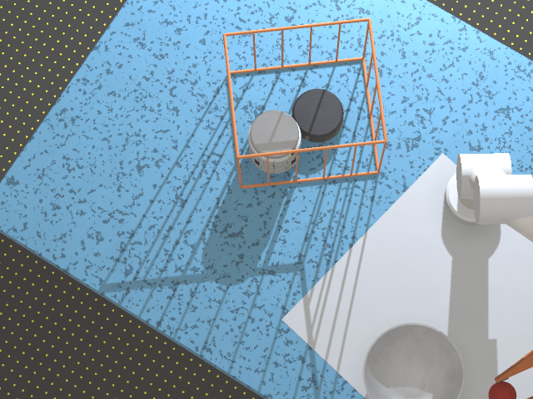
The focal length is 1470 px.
From the lens, the bowl at [413, 365] is about 2.3 metres away.
Point [217, 45] lies at roughly 2.5 metres from the camera.
The estimated depth of the jar at [274, 139] from the camera is 2.3 metres.
